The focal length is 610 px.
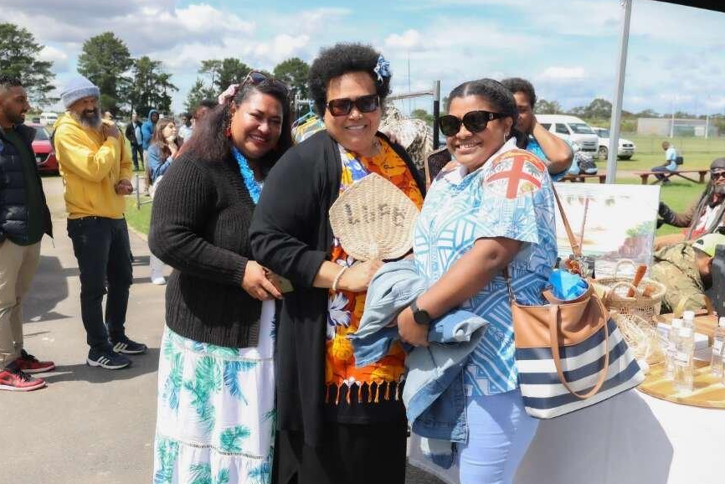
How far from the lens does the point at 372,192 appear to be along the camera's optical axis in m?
1.83

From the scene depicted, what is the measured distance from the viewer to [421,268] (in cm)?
182

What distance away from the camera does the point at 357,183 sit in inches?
71.2

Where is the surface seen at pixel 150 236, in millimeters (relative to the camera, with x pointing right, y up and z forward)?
(-753, 20, 2178)

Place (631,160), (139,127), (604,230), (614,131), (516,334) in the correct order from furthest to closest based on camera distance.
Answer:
(631,160)
(139,127)
(614,131)
(604,230)
(516,334)

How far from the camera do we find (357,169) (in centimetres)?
191

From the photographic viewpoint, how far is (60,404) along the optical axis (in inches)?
161

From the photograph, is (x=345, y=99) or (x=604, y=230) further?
(x=604, y=230)

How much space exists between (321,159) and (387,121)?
2.96m

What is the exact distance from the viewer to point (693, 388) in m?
2.12

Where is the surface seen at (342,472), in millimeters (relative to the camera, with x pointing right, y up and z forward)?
(-60, -713, 1899)

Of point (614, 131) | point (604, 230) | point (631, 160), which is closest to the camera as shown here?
point (604, 230)

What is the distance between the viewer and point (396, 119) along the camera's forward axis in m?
4.77

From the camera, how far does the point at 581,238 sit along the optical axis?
299cm

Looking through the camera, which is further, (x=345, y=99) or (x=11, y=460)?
(x=11, y=460)

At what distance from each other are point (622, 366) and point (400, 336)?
0.66 m

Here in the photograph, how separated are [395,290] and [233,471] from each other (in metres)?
1.06

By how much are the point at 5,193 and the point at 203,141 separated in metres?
2.68

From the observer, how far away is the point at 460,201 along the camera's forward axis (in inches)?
67.8

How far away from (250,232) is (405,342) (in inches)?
23.2

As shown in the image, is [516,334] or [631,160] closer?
[516,334]

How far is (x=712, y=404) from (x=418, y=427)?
995mm

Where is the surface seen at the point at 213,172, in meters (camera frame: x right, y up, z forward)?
(-0.53, 0.25, 2.18)
